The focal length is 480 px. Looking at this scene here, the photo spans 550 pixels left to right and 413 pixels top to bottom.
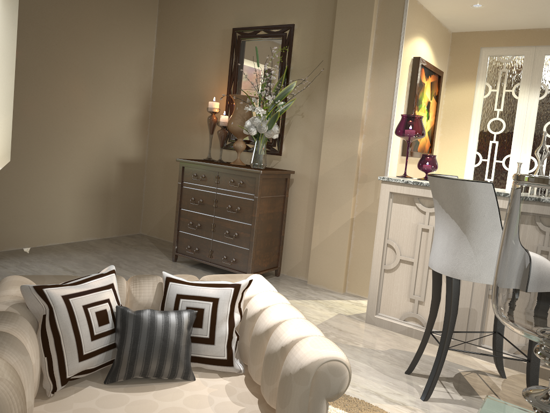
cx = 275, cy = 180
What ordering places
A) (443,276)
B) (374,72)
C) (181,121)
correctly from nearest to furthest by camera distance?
1. (443,276)
2. (374,72)
3. (181,121)

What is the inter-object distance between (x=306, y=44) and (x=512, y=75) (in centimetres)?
166

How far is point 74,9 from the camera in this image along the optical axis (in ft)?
12.4

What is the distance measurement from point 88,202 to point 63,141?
0.58m

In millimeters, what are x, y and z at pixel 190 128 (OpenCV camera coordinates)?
(-753, -464, 4233)

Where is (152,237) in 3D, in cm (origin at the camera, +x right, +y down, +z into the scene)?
(-116, 54, 449)

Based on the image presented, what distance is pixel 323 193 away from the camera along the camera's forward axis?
11.2 feet

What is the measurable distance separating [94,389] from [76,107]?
3.17 m

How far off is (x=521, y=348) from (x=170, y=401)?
6.36ft

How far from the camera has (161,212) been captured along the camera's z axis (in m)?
4.46

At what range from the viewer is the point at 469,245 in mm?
1910

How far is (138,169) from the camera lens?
177 inches

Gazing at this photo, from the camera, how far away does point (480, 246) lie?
1896 mm

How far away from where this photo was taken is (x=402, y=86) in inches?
127

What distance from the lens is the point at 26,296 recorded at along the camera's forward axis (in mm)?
1174

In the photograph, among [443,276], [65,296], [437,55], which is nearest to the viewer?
[65,296]

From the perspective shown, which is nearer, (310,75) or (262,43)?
(310,75)

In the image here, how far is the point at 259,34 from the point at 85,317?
2.98 m

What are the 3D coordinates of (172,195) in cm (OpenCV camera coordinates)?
(-94, 13, 437)

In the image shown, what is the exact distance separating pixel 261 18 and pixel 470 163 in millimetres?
2069

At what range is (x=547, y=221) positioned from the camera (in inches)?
31.3

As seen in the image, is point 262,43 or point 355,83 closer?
point 355,83

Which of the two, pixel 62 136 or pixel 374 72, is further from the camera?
pixel 62 136
